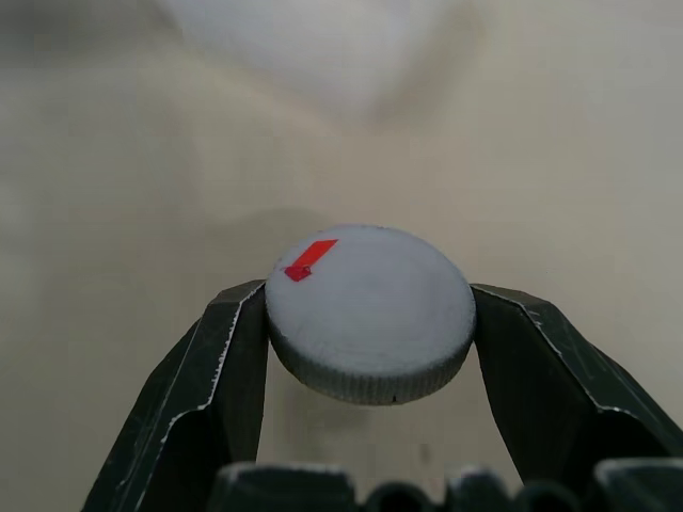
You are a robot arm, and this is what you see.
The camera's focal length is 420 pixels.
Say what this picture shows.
A dark two-fingered gripper holds a round, pale cap-like object with a red mark on top, above a plain beige surface.

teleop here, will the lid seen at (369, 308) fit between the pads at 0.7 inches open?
No.

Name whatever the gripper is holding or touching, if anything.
A round whitish cap with ridged sides

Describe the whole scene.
Two dark, worn gripper fingers reach in from the bottom of the photo and pinch a round, whitish cap with ridged sides and a red mark near its upper left edge. Behind it is a plain, blurry beige surface. A blurry white shape is partly visible at the top.

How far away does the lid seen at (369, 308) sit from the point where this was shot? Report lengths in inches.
Approximately 3.4 inches.

